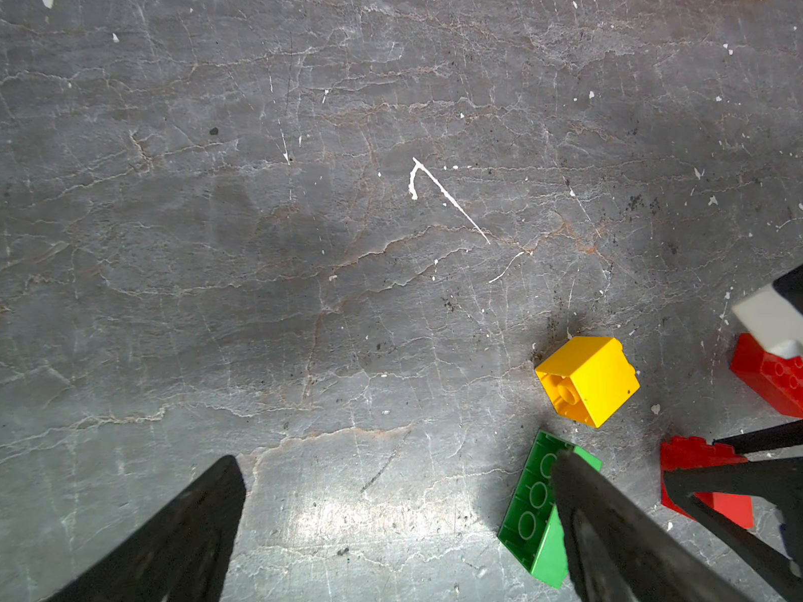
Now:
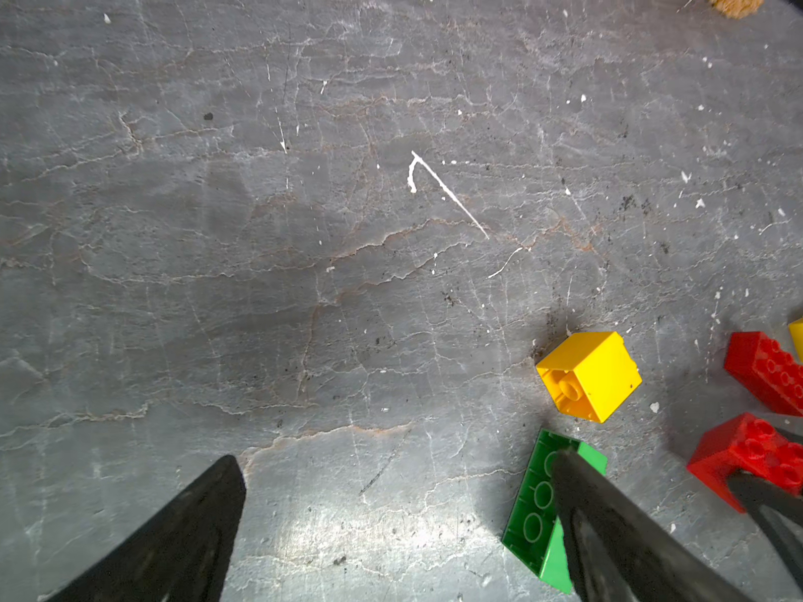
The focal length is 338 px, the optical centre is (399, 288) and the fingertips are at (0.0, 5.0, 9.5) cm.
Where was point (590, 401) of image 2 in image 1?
[586, 406]
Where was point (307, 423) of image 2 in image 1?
[312, 425]
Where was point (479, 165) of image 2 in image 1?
[481, 169]
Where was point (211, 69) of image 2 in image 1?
[216, 83]
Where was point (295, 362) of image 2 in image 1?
[300, 368]
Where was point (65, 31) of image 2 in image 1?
[77, 53]
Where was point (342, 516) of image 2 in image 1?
[345, 511]
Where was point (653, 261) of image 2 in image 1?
[659, 262]
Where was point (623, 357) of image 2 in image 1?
[621, 362]
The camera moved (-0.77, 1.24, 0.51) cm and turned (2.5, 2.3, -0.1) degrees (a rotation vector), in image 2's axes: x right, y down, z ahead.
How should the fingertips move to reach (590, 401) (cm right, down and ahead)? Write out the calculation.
Same point in image 1: (586, 406)
Lens distortion: small
With the camera's turn undone = (586, 406) rotated by (-2.5, -2.3, 0.1) degrees = (571, 420)
Disparity in x = 571 - 590 = -19 px
Pixels from centre = 571 - 399 = 172 px
Depth = (focal length · move right - pixels from centre · move ahead) / disparity = (338 · (-0.77) - 172 · 0.51) / (-19) = (-260.26 - 87.72) / (-19) = -347.98 / (-19) = 18.3 cm
Right of the camera ≈ 10.4 cm
Down from the camera ≈ 5.8 cm
From the fingertips = (right, down, depth) - fingertips = (10.4, 5.8, 18.3) - (0.0, 5.0, 9.5) = (10.4, 0.8, 8.8) cm
Would the fingertips close on that exact spot? no
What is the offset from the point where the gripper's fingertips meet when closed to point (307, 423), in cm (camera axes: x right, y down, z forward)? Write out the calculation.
Same point in image 1: (312, 425)
Lens distortion: small
With the camera's turn undone = (312, 425) rotated by (-2.5, -2.3, 0.1) degrees = (295, 444)
Disparity in y = 444 - 423 = 21 px
Pixels from centre = 444 - 288 = 156 px
Depth = (focal length · move down - pixels from centre · move ahead) / disparity = (338 · 1.24 - 156 · 0.51) / 21 = (419.12 - 79.56) / 21 = 339.56 / 21 = 16.2 cm
Right of the camera ≈ -4.4 cm
Down from the camera ≈ 6.1 cm
From the fingertips = (right, down, depth) - fingertips = (-4.4, 6.1, 16.2) - (0.0, 5.0, 9.5) = (-4.4, 1.1, 6.7) cm
Would the fingertips close on that exact spot? no
